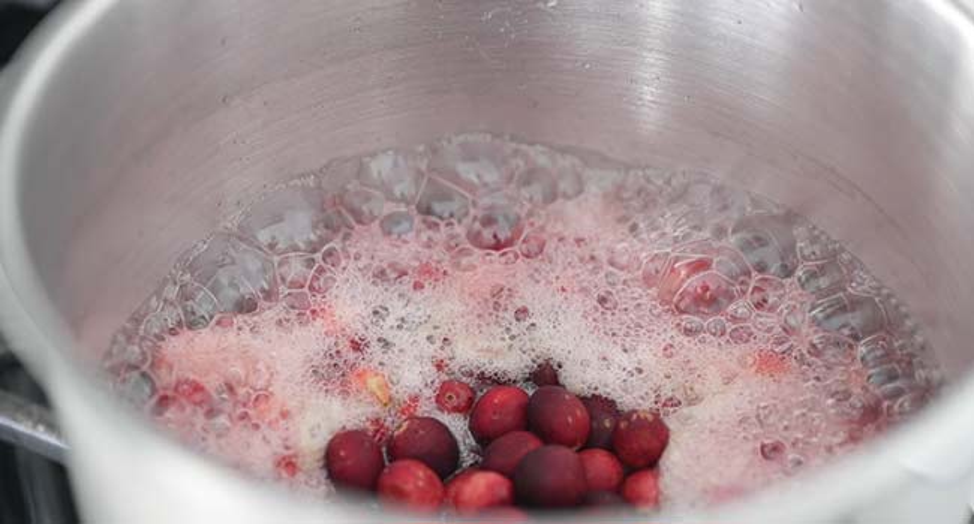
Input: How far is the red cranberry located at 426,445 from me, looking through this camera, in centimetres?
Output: approx. 41.9 centimetres
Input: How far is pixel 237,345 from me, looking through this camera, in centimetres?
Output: approx. 44.4 centimetres
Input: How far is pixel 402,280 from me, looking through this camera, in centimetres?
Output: approx. 46.5 centimetres
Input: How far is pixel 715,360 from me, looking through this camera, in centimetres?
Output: approx. 44.8 centimetres
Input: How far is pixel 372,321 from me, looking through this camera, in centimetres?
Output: approx. 45.7 centimetres
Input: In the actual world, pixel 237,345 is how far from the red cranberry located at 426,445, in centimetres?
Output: approx. 5.7 centimetres
